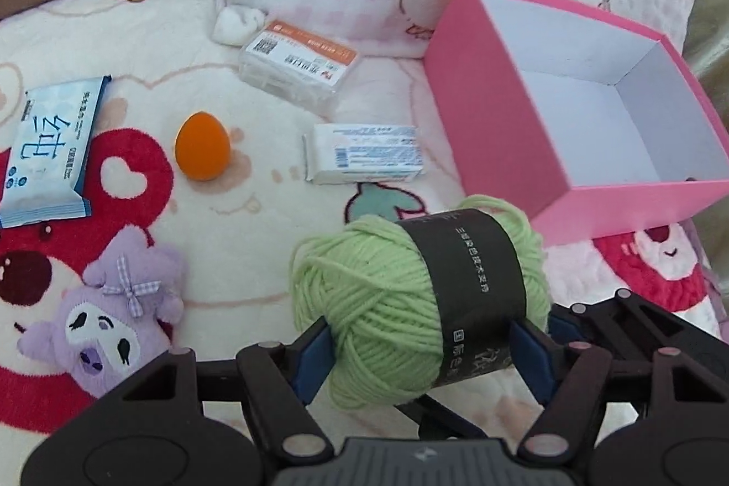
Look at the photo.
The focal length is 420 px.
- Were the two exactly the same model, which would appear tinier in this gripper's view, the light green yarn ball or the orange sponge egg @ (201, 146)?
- The orange sponge egg
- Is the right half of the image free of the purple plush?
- Yes
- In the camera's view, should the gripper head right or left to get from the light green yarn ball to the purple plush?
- Left
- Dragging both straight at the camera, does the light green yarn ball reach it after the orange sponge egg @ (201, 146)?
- No
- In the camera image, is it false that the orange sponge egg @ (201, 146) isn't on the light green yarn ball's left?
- Yes
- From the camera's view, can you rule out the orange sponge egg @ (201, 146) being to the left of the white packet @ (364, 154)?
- No
